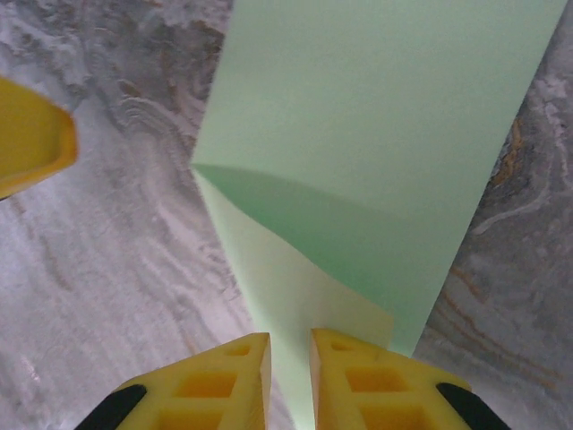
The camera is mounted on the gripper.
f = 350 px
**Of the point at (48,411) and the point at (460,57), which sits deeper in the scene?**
the point at (48,411)

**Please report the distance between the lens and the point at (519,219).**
around 3.6 in

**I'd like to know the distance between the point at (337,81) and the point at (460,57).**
around 1.4 in

